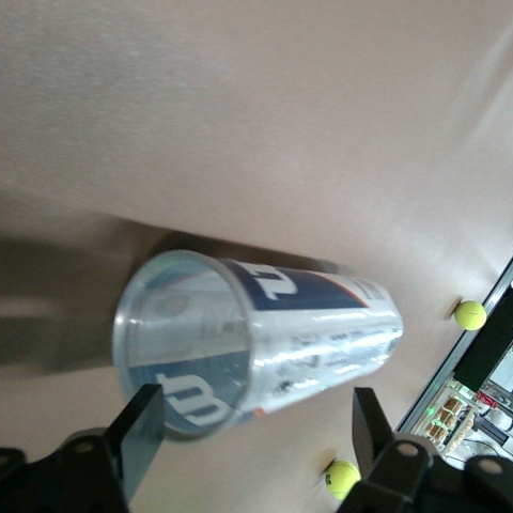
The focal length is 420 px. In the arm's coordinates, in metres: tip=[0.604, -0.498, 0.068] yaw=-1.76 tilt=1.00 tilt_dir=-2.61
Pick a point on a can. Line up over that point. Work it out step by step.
Can: pixel (265, 363)
Going straight down, the gripper lands at: (219, 380)
Offset right in the picture ~ 0.010 m
Offset up in the picture ~ 0.023 m
Picture right, in the arm's axes = (cos(yaw), sin(yaw)) = (cos(-1.76), sin(-1.76)) = (-0.188, -0.982)
Picture up, in the arm's axes = (-sin(yaw), cos(yaw)) = (0.982, -0.188)
Move = offset right * picture right + offset up * picture up = 0.010 * (-0.188, -0.982) + 0.023 * (0.982, -0.188) = (0.021, -0.014) m
Target = tip + move = (0.604, -0.498) + (0.021, -0.014) = (0.625, -0.512) m
Length of the move = sqrt(0.021**2 + (-0.014)**2) = 0.025 m
Lined up to begin with (within 0.02 m)? 0.025 >= 0.02, so no
